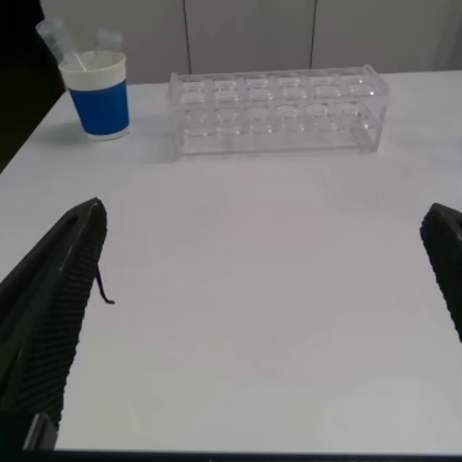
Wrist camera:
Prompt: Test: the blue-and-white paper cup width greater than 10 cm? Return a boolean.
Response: false

